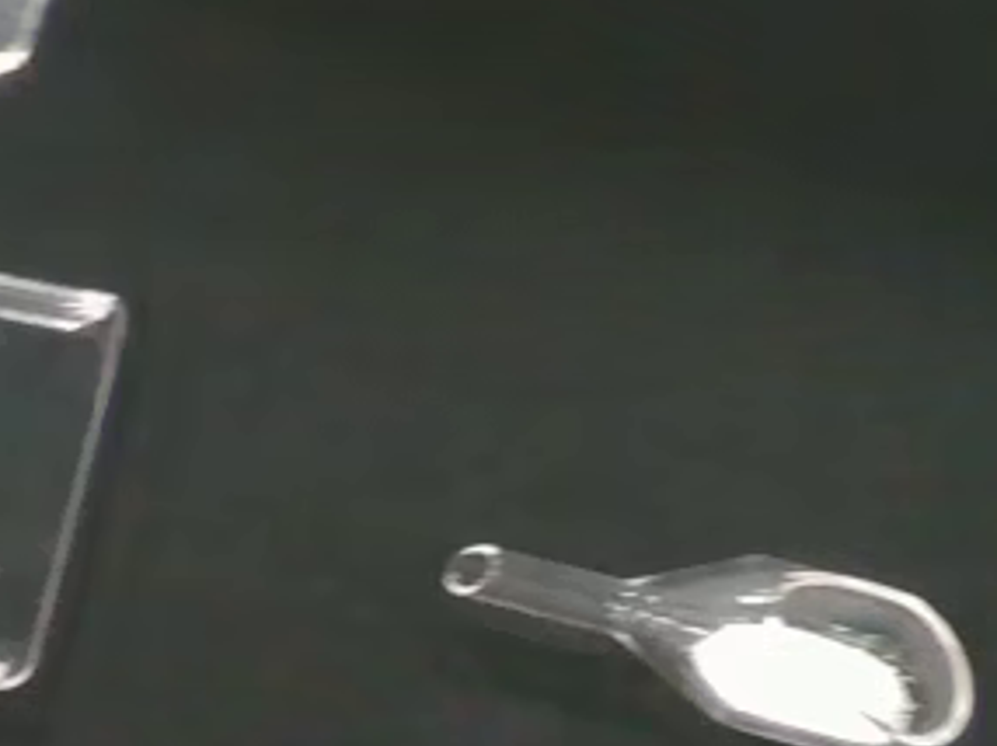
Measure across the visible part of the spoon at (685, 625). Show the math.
Physical span ≈ 10.9 cm
Endpoints: (448, 562), (973, 702)
Apparent span = √((973 - 448)² + (702 - 562)²) = 543 px
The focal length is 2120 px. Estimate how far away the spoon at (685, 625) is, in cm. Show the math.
Distance from the camera = focal length · physical span / apparent span = 2120 · 10.9 / 543 = 42.6 cm
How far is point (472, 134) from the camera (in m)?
0.529
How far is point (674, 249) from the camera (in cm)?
51.3
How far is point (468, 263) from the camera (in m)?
0.505
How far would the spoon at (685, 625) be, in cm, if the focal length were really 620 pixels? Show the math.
Distance from the camera = focal length · physical span / apparent span = 620 · 10.9 / 543 = 12.4 cm
